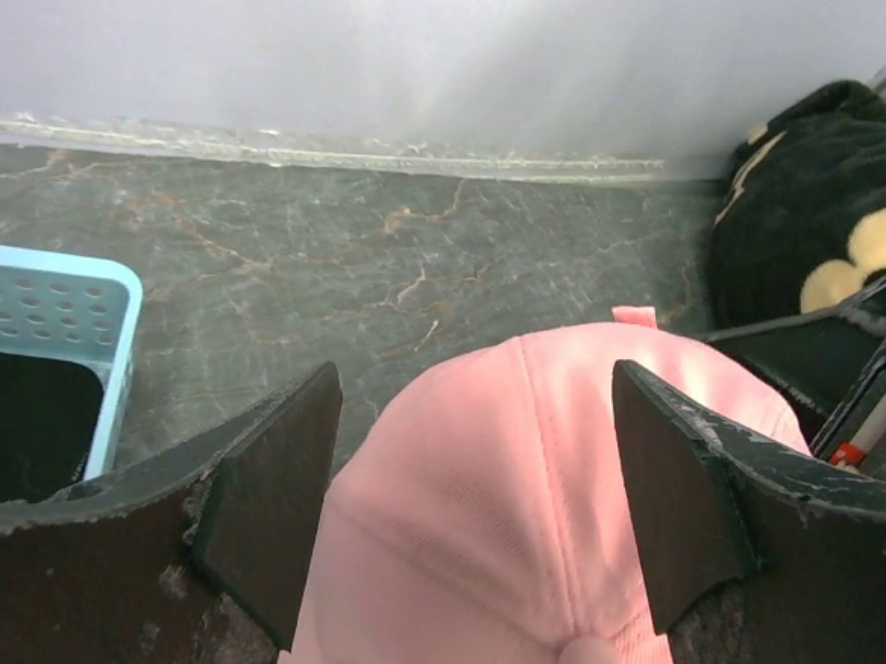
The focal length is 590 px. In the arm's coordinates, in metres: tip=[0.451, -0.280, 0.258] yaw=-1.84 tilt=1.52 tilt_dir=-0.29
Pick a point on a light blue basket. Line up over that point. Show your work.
Light blue basket: pixel (59, 306)
Where the gripper would land: (318, 573)
Gap right in the picture ≈ -0.156 m
Gap up in the picture ≈ 0.103 m
Picture right, in the arm's axes = (cos(yaw), sin(yaw)) = (cos(-1.84), sin(-1.84)) = (-0.266, -0.964)
Picture up, in the arm's axes = (-sin(yaw), cos(yaw)) = (0.964, -0.266)
Move = gap right × picture right + gap up × picture up = -0.156 × (-0.266, -0.964) + 0.103 × (0.964, -0.266) = (0.141, 0.123) m
Target = tip + move = (0.451, -0.280) + (0.141, 0.123) = (0.592, -0.157) m
Distance to move = √(0.141² + 0.123²) = 0.187 m
Lined up before moving (within 0.02 m)? 0.187 ≥ 0.02, so no
